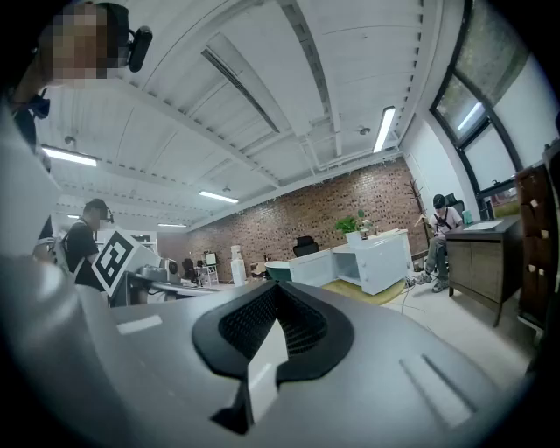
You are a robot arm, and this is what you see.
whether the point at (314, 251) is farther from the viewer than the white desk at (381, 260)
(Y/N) Y
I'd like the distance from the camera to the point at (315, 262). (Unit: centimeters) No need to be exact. 92 cm
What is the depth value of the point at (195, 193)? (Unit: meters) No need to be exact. 3.21 m
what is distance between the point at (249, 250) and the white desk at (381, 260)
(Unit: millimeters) 3936 mm
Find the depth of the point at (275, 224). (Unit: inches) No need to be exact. 150 in
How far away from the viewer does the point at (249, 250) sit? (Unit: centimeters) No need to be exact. 412 cm
